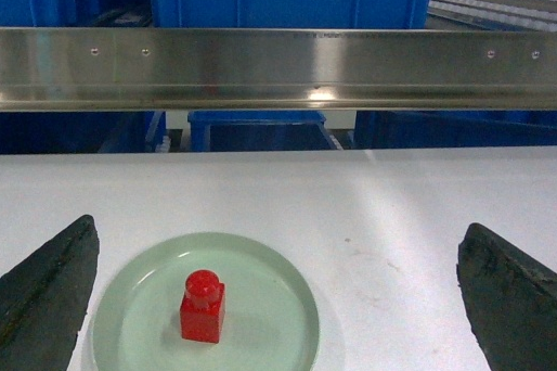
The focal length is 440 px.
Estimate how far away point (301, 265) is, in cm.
41.7
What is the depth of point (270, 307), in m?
0.37
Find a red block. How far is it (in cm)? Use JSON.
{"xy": [202, 310], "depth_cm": 32.7}
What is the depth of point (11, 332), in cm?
6.7
